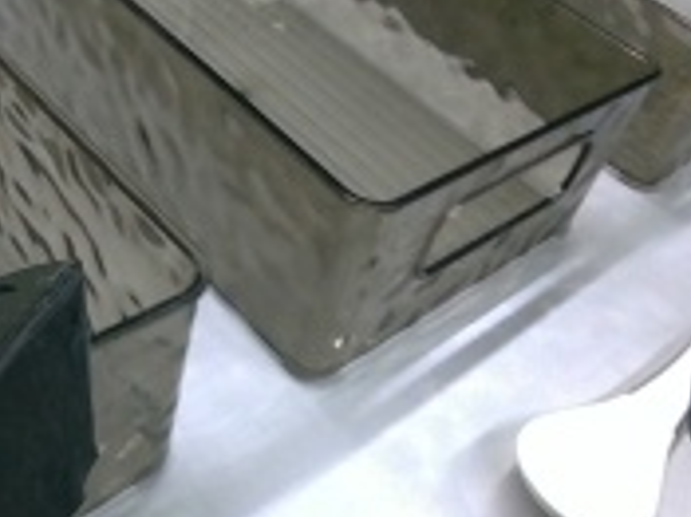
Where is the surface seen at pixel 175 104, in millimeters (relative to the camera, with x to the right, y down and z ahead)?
(-51, -46, 256)

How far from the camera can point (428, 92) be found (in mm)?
384

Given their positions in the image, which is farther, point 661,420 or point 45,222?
point 661,420

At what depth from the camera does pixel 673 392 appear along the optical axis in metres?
0.287

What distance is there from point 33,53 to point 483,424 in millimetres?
209

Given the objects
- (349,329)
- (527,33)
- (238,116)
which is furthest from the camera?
(527,33)

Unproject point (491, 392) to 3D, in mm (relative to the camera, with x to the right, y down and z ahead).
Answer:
(47, 44, 281)

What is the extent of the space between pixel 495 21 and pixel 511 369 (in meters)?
0.144

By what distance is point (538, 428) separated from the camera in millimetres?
255

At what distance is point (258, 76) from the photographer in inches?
14.69

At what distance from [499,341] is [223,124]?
124 millimetres

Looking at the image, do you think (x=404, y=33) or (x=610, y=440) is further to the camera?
(x=404, y=33)

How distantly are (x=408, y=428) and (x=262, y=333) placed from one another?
0.177 feet

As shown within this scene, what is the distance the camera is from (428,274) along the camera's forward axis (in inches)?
10.48

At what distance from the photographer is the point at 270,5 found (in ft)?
1.375

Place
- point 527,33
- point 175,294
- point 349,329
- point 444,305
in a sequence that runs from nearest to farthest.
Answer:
point 175,294 < point 349,329 < point 444,305 < point 527,33

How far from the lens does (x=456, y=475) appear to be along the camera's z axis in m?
0.255

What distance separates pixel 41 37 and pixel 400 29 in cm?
15.6

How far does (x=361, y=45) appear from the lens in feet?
1.323

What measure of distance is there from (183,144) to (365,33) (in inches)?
6.52

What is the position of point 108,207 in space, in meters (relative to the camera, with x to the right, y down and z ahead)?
(-0.058, -0.013, 0.209)

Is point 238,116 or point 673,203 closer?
point 238,116

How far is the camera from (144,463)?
22.4 centimetres
